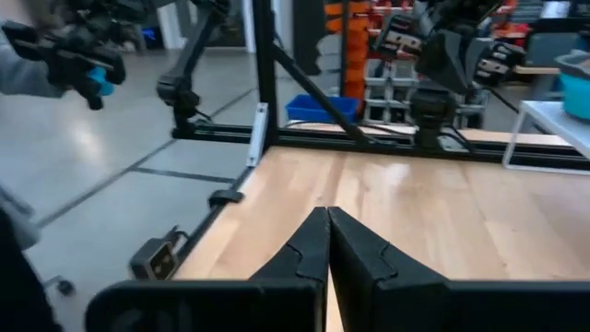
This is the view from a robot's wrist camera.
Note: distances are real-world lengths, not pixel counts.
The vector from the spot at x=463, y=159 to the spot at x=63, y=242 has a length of 201 centimetres.
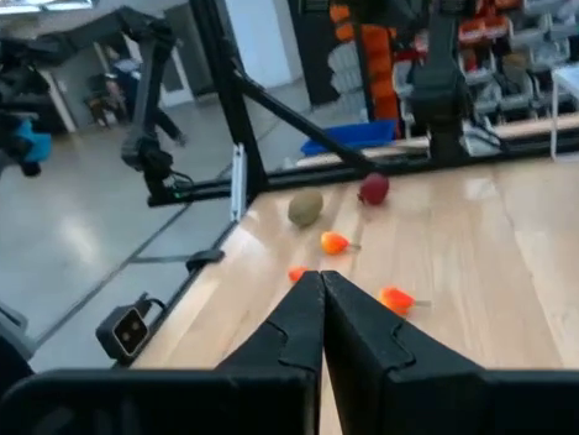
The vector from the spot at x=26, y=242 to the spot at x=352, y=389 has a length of 410 centimetres.
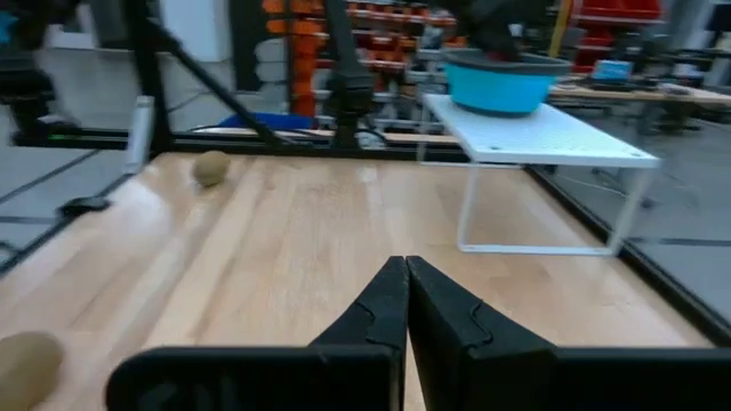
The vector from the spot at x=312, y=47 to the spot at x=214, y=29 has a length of 279 centimetres.
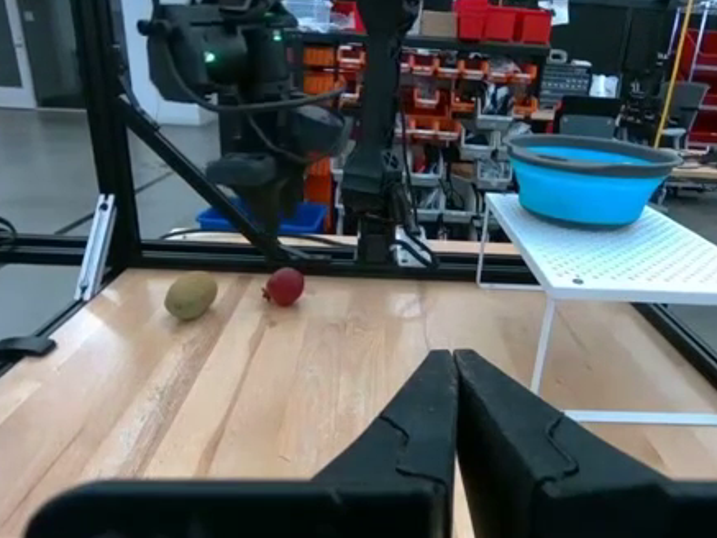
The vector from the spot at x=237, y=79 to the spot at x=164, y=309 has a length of 32 centimetres.
